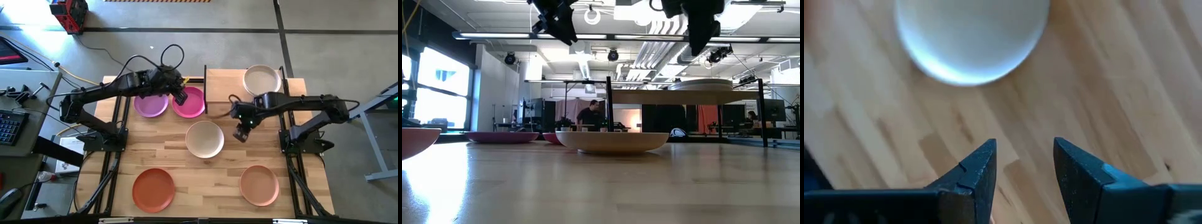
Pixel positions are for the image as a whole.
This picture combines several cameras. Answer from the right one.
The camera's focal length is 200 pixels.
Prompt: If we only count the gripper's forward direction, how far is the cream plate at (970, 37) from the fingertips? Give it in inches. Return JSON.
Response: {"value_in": 8.4}

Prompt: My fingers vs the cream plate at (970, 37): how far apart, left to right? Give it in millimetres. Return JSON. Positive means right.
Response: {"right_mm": -63}

